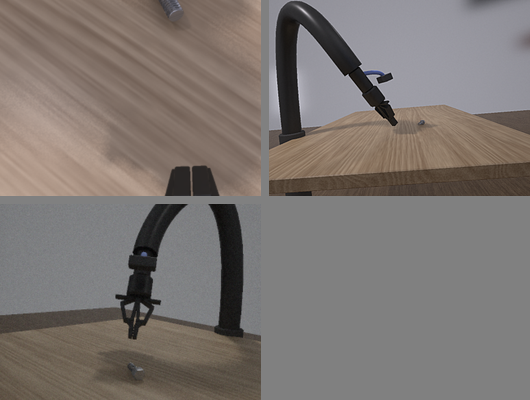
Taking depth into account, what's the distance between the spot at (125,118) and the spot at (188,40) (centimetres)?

approximately 7.2 centimeters

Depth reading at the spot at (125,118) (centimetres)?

approximately 19.7 centimeters

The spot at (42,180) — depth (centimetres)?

approximately 18.9 centimeters

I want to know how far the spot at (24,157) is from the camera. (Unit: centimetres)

approximately 19.6 centimeters

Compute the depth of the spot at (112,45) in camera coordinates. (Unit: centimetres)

approximately 21.9 centimeters

